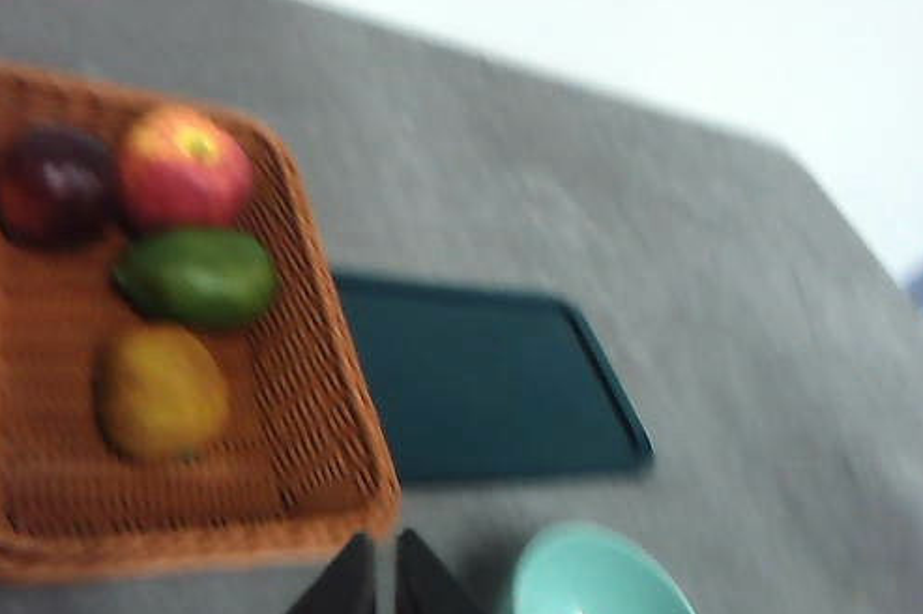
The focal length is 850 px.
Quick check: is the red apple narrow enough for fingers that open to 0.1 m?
yep
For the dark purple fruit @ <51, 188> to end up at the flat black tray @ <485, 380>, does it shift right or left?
right
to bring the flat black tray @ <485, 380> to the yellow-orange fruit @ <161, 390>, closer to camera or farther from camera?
closer
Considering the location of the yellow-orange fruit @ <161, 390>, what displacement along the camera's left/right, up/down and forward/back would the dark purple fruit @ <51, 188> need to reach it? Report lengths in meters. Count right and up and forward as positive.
[0.062, -0.096, -0.035]
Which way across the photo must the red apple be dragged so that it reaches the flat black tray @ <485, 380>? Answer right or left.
right
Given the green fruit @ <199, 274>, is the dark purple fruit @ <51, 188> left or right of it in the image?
left
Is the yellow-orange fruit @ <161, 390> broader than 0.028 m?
yep
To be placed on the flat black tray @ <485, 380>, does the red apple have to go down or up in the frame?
down
